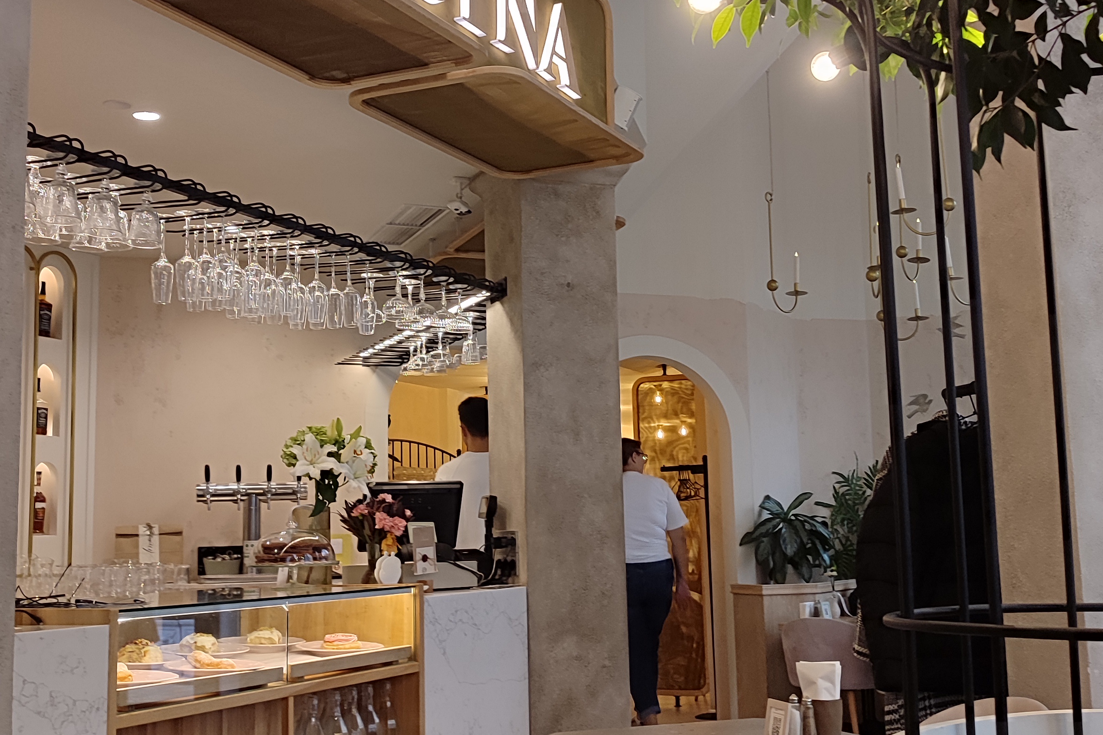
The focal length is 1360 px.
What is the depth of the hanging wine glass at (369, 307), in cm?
472.6
